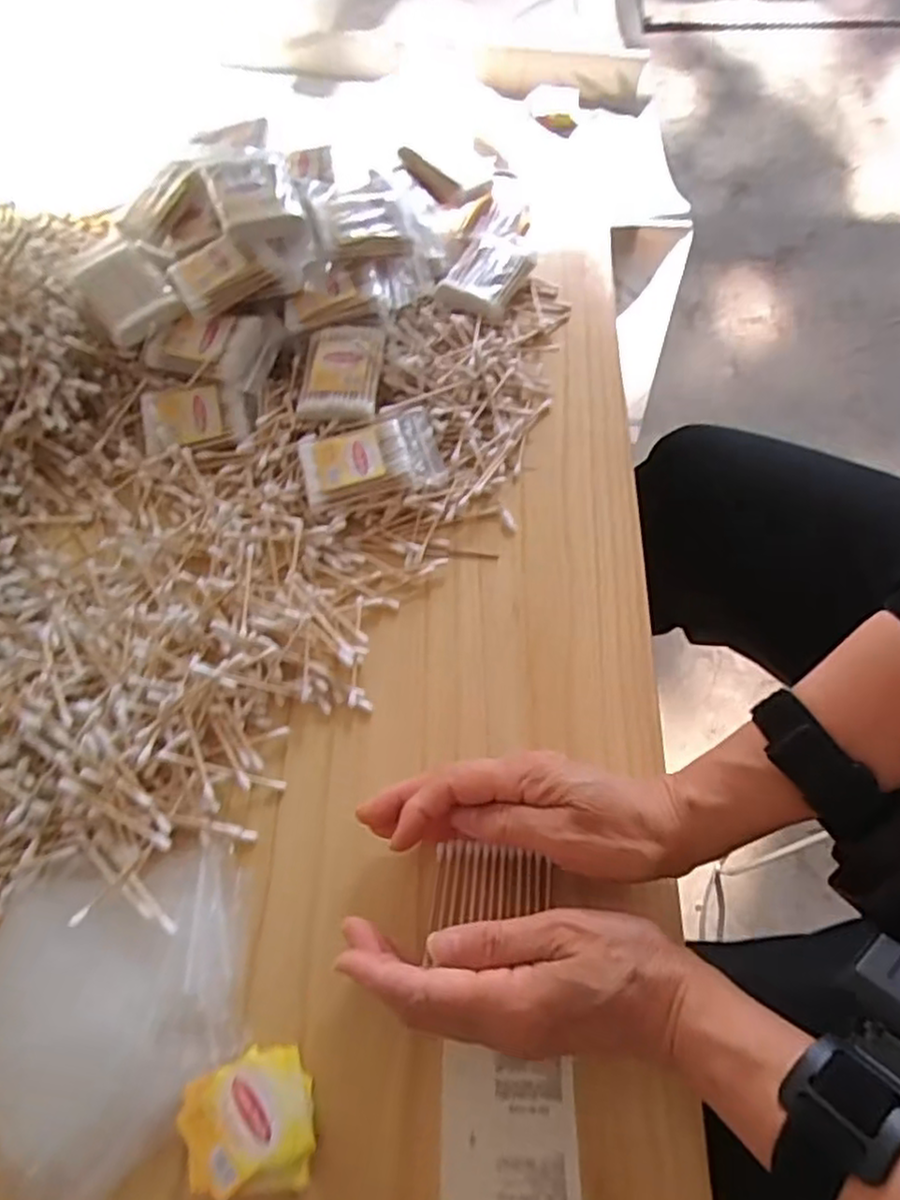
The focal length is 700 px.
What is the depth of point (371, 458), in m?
0.469
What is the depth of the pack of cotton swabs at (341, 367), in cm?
50.5
